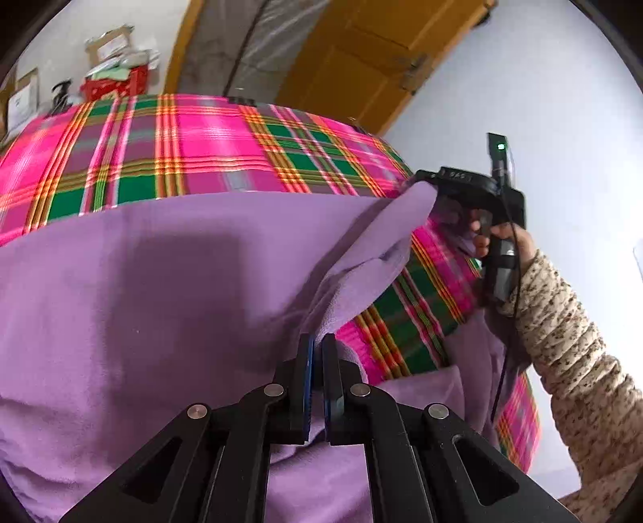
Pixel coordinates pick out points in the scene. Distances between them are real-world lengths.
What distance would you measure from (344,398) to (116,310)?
14.3cm

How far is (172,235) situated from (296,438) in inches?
6.17

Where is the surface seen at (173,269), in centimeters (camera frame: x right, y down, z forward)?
(-9.9, -0.5, 14.7)

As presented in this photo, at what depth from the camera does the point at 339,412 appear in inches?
2.83

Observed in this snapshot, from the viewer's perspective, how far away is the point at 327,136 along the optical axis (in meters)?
0.38

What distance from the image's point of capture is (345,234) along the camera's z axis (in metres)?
0.25

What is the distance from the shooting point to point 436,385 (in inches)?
6.38

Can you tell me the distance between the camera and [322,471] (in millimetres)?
107

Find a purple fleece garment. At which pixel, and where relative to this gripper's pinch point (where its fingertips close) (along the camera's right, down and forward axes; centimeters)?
(160, 290), offset (-10.3, -2.6, 0.6)

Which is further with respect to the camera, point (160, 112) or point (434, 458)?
point (160, 112)

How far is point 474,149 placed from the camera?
0.79 meters

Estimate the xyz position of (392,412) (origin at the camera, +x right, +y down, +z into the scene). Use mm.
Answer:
(22, 42, 65)

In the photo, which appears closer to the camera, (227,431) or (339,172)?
(227,431)

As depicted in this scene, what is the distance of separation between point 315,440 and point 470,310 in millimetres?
287

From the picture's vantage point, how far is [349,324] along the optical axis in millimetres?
197

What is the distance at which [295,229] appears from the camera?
0.725 ft

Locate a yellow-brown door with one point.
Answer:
(361, 60)

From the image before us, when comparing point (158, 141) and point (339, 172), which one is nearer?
point (158, 141)

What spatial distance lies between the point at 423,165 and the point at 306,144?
0.92 m
